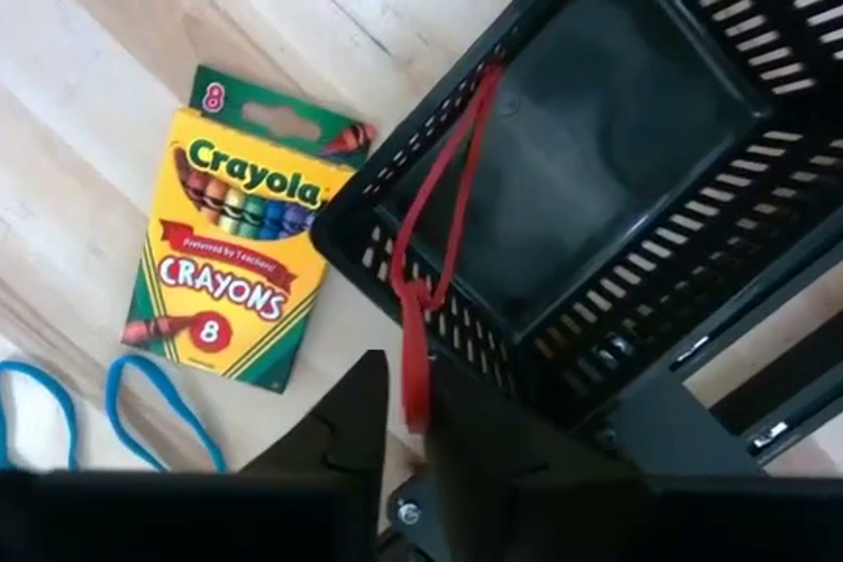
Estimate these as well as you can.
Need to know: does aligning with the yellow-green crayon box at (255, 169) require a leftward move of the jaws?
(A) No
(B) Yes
(B)

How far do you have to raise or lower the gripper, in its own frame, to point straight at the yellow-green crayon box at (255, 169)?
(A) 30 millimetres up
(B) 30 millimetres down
(A)

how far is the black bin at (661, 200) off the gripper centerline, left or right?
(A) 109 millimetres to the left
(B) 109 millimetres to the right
(B)

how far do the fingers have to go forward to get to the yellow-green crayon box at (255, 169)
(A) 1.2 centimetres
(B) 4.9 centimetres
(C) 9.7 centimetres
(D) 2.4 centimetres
(C)

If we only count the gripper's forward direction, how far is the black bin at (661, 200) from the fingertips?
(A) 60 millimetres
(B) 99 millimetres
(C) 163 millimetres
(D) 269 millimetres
(B)

